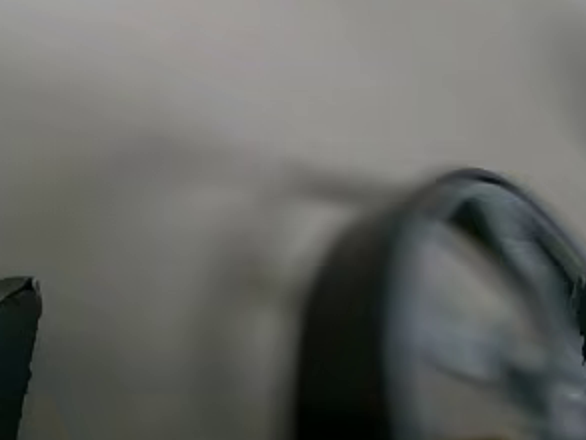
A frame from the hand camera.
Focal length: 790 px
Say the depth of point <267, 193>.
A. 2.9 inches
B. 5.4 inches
B. 5.4 inches
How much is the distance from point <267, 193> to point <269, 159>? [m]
0.008 metres
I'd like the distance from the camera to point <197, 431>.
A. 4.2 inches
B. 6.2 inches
A. 4.2 inches
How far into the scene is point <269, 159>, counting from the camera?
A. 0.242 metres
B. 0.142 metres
B. 0.142 metres
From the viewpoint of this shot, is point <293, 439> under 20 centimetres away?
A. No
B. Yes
B. Yes
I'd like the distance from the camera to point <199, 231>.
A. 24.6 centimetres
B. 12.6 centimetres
B. 12.6 centimetres
